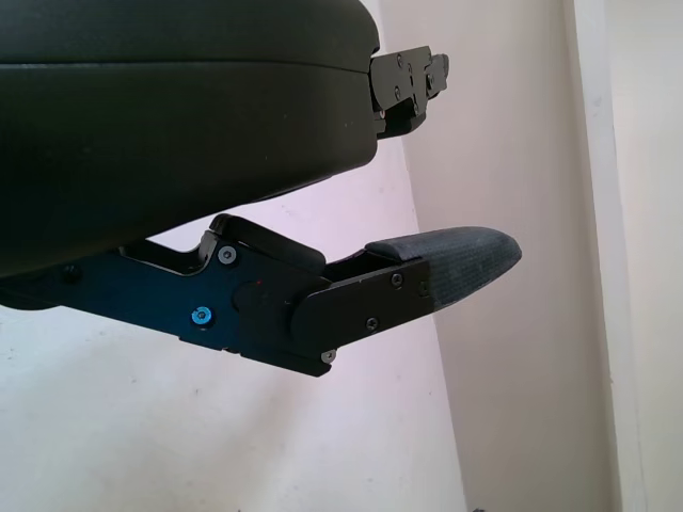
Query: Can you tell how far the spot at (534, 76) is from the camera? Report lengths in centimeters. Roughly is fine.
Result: About 58cm from the camera.
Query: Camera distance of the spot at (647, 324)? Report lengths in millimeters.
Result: 626mm.
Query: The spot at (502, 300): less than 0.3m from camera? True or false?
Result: false
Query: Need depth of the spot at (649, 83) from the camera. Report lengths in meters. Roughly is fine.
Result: Estimated at 0.54m.
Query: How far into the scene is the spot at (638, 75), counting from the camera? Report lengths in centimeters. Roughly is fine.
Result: I'd estimate 55cm.
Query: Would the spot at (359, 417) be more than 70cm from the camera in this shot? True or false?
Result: false
